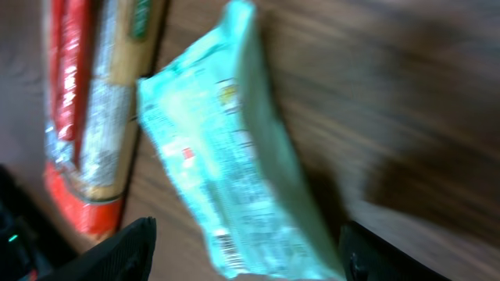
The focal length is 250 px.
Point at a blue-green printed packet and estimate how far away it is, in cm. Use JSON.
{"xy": [212, 125], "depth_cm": 10.6}
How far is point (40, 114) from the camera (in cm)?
26.6
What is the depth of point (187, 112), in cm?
11.1
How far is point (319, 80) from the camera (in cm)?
10.5
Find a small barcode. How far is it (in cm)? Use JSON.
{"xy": [233, 258], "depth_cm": 12.9}
